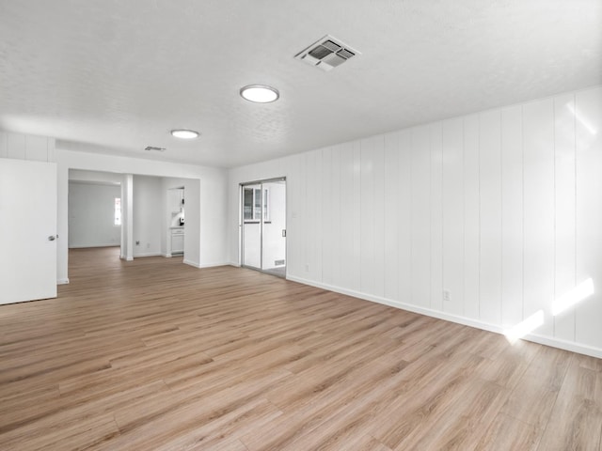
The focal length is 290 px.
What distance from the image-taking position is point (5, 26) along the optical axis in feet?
6.12

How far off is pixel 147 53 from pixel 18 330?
11.2ft

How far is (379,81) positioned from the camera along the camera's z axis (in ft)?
8.72

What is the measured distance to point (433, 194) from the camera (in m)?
3.84

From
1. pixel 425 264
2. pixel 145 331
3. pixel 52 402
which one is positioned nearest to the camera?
pixel 52 402

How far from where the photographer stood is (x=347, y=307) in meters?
4.22

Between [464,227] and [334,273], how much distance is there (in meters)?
2.28

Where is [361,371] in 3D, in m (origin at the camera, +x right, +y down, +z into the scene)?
(0.51, 1.23, 2.47)

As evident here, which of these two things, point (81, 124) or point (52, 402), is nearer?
point (52, 402)

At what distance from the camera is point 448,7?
1721mm

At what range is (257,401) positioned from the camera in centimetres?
206

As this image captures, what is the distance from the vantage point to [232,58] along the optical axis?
2.27 m

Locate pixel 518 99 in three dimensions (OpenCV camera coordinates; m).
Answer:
(2.25, -1.31, 3.03)

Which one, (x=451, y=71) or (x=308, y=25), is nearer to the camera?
(x=308, y=25)

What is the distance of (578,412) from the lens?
1.98m

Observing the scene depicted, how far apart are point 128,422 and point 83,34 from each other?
253cm

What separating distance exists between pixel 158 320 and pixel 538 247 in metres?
4.40

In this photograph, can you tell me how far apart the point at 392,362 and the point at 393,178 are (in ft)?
8.42

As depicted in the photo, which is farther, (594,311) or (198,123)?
(198,123)

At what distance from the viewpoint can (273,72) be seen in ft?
8.14

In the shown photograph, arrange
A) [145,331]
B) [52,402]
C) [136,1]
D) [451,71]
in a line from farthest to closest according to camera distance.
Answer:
[145,331] > [451,71] > [52,402] > [136,1]

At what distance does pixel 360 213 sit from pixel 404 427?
3.25 meters

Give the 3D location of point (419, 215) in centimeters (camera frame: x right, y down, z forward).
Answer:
(162, -13, 398)
